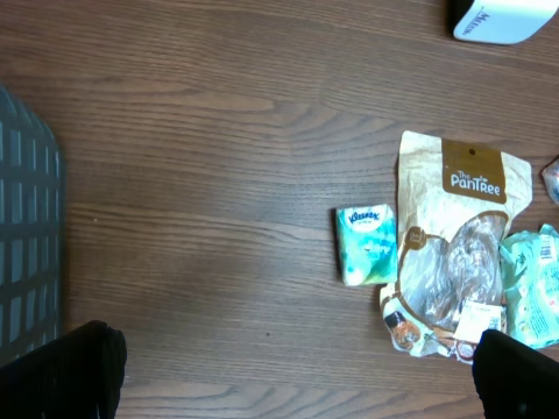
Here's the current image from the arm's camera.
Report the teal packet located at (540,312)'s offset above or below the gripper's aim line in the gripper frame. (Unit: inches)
7.7 down
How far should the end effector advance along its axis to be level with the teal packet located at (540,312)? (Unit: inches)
9.2
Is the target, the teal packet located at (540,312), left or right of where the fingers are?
right
